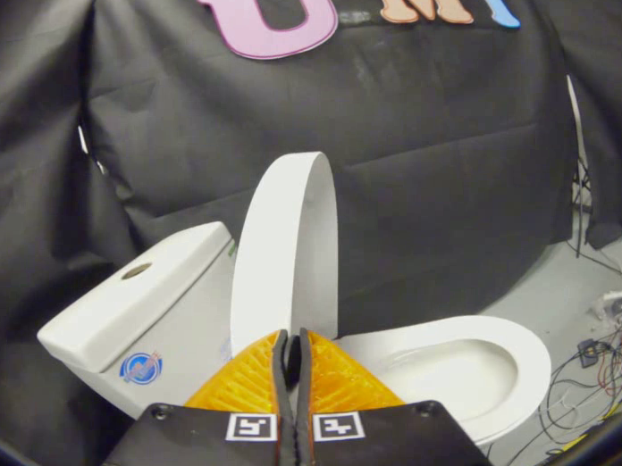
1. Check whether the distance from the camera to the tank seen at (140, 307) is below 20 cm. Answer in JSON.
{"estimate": false}
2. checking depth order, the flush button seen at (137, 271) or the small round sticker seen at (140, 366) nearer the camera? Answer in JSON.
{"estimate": "small round sticker"}
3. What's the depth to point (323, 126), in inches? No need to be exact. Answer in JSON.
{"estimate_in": 23}
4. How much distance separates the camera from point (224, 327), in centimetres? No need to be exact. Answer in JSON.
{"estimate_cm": 37}
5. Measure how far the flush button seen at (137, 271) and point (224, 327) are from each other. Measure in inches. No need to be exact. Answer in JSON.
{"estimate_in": 6}
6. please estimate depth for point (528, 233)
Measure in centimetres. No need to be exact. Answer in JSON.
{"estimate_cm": 77}
